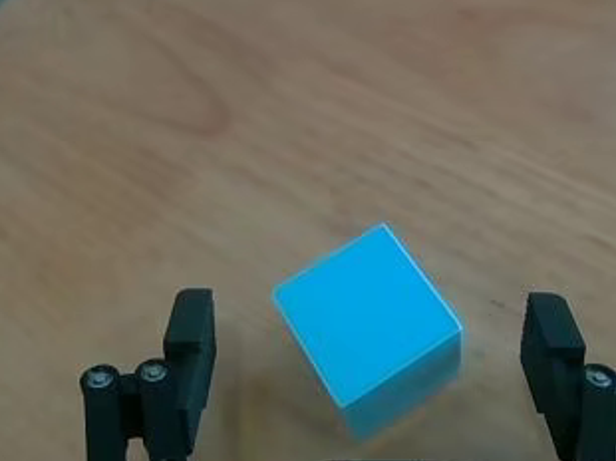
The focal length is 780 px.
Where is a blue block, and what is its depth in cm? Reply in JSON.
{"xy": [376, 328], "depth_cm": 16.2}
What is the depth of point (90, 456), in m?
0.125
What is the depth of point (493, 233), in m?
0.205
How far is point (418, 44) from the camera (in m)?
0.246
